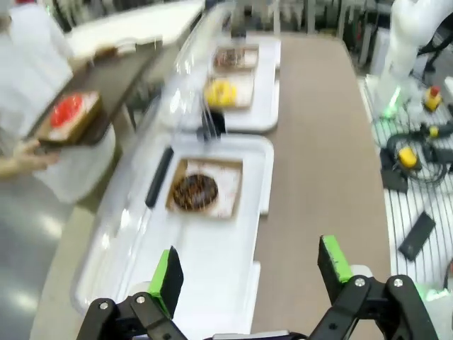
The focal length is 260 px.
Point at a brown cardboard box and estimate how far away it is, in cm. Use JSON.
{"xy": [225, 212], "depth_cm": 50.5}
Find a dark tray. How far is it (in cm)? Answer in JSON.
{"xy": [114, 76], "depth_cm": 49.8}
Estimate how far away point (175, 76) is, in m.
0.51
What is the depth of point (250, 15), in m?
2.38
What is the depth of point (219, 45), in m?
0.85
